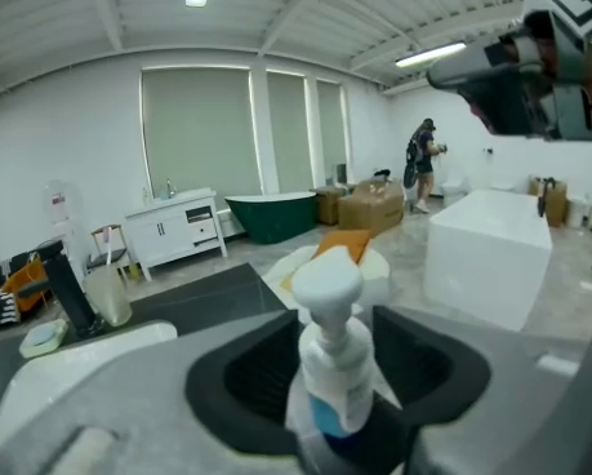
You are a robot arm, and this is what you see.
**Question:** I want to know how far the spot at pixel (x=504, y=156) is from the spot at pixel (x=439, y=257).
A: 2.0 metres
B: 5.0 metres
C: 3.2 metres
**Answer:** C: 3.2 metres

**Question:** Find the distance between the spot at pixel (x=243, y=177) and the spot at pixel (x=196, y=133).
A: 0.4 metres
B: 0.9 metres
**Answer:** B: 0.9 metres

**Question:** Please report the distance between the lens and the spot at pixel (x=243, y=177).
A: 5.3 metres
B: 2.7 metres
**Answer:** B: 2.7 metres

